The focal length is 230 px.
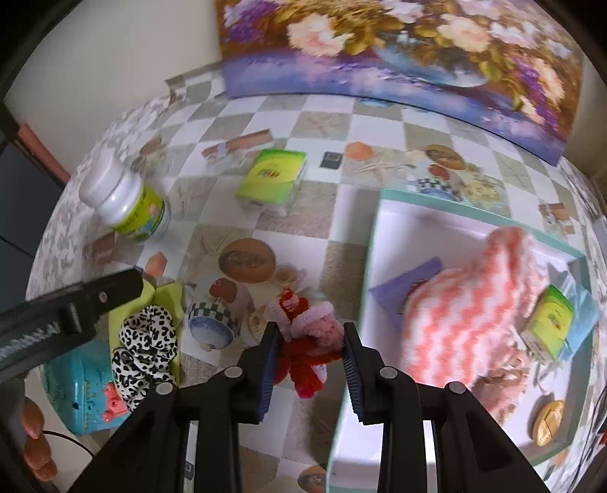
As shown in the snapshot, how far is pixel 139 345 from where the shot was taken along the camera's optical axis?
137 mm

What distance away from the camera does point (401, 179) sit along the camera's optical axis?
8.32 inches

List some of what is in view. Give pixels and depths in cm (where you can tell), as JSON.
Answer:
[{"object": "purple packet", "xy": [402, 288], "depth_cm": 16.9}, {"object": "checkered tablecloth", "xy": [212, 197], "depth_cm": 22.9}, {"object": "tray", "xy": [373, 242]}, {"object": "green tissue pack", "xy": [548, 322]}, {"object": "light blue cloth", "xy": [580, 322]}, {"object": "gold disc", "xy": [546, 423]}]

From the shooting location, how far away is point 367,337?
0.165m

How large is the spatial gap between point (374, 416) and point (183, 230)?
235 mm

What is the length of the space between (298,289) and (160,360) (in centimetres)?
13.2

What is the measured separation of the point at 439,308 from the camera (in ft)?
0.401

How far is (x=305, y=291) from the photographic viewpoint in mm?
185

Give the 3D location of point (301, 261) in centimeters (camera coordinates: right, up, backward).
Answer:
(-0.5, 0.5, -19.3)

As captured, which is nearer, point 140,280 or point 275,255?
point 140,280

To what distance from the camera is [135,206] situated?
170 mm

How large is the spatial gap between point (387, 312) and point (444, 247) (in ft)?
0.262

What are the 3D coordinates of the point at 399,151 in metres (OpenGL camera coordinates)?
(0.104, 0.130, -0.225)

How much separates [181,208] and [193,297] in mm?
108

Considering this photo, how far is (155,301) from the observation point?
18.7 cm

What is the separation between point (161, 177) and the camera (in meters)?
0.257

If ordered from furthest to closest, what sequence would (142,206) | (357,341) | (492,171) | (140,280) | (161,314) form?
(492,171) > (142,206) > (161,314) > (140,280) > (357,341)

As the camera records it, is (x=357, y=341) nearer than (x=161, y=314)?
Yes
